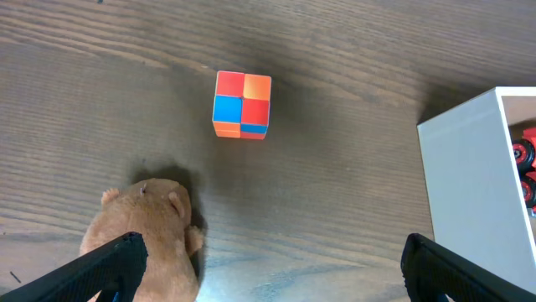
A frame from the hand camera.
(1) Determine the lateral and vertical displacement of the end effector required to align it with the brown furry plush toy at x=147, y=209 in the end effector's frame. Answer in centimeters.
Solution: In gripper coordinates, pointing the fingers straight at the brown furry plush toy at x=147, y=209 calls for a shift of 8.8 centimetres to the left and 5.1 centimetres down.
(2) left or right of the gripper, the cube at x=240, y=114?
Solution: Left, as far as I can tell.
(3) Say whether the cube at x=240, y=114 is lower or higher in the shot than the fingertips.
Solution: In the shot, the cube at x=240, y=114 appears higher than the fingertips.
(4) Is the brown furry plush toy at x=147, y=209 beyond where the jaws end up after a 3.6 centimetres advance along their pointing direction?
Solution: Yes.
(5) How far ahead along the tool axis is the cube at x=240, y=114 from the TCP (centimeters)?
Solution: 16.0 centimetres.
